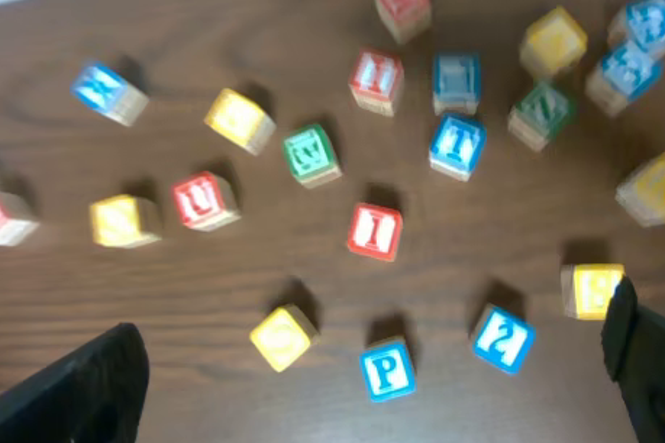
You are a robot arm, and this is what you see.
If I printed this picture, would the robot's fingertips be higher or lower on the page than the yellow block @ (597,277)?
Lower
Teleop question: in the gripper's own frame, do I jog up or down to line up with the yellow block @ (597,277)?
down
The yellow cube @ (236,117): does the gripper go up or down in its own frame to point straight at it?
down
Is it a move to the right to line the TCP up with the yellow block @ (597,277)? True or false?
True
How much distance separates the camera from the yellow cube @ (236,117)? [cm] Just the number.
33.4
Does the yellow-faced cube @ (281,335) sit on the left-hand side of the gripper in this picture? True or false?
True
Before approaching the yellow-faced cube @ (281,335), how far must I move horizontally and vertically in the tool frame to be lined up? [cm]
5.6 to the left / 14.5 down
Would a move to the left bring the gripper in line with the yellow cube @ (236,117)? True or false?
True
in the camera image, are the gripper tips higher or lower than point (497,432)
Higher
